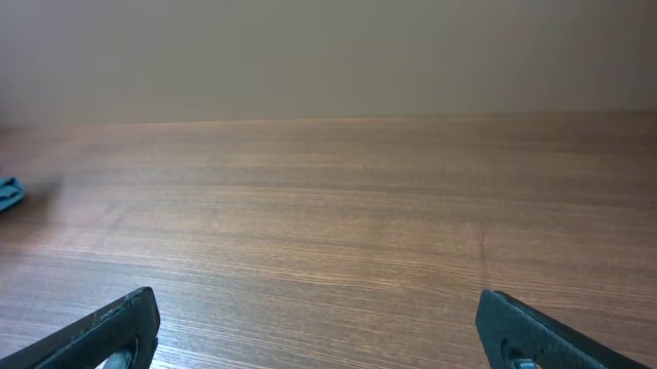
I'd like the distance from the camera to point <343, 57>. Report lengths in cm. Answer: 56.0
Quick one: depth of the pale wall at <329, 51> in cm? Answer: 55.9
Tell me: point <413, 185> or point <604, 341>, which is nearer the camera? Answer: point <604, 341>
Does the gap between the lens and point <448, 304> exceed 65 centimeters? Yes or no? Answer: no
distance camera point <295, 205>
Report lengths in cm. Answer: 42.0
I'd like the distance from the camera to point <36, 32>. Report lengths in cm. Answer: 64.7
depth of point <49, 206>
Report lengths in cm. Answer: 48.5
